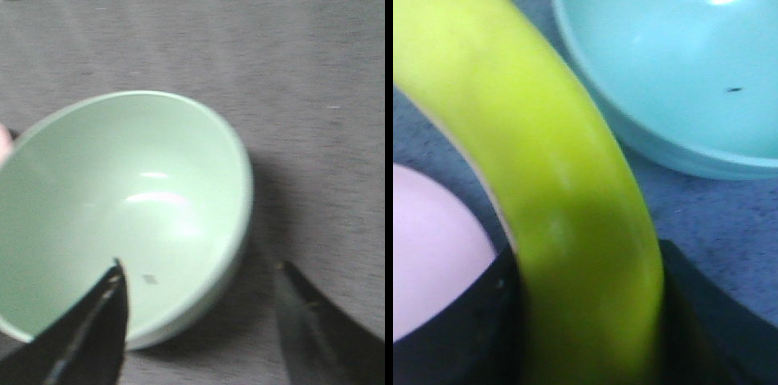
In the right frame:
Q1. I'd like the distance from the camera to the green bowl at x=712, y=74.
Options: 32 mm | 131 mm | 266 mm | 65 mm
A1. 266 mm

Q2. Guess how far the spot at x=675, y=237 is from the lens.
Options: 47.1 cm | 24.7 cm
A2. 24.7 cm

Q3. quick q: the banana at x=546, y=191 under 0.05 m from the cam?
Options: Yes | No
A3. No

